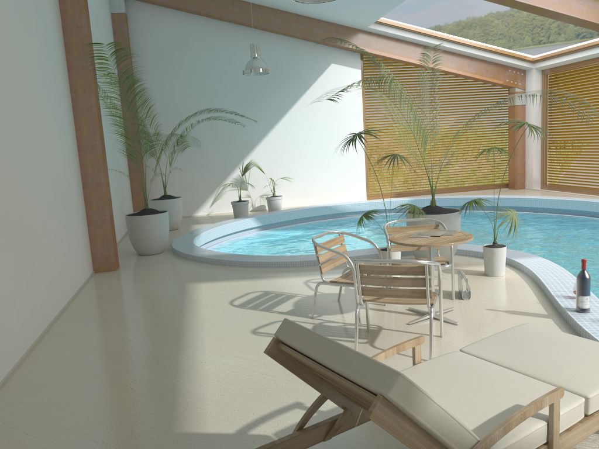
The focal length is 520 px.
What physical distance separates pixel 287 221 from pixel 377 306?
7.04 m

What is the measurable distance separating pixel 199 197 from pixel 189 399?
9.46m

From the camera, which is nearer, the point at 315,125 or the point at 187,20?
the point at 187,20

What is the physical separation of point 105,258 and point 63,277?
1.52 metres

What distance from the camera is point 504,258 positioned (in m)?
5.65

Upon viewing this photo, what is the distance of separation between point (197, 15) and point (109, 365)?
990cm

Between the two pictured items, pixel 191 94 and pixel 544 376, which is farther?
pixel 191 94

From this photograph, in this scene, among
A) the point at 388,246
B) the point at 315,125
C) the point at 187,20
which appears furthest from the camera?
the point at 315,125

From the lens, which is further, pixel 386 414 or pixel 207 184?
pixel 207 184

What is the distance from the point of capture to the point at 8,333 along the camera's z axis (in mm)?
3941

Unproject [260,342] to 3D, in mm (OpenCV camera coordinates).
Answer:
(-317, 959, 4221)

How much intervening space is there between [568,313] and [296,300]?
246 centimetres

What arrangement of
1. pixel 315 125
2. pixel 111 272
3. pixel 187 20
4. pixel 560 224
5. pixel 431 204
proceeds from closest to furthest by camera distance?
pixel 431 204 → pixel 111 272 → pixel 560 224 → pixel 187 20 → pixel 315 125

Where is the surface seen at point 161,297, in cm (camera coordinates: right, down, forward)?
(-151, 81, 569)

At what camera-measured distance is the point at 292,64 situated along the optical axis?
12.5 meters

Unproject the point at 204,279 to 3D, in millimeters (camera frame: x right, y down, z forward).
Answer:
(-1171, 674, 6390)

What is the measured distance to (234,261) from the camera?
697 cm

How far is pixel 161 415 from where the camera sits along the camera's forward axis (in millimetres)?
3141

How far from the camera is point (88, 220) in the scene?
6.99m

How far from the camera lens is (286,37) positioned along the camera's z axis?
40.5 feet

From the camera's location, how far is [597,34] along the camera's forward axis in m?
16.6

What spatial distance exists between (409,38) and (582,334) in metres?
9.95

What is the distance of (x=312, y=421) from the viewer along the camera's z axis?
2.97 meters
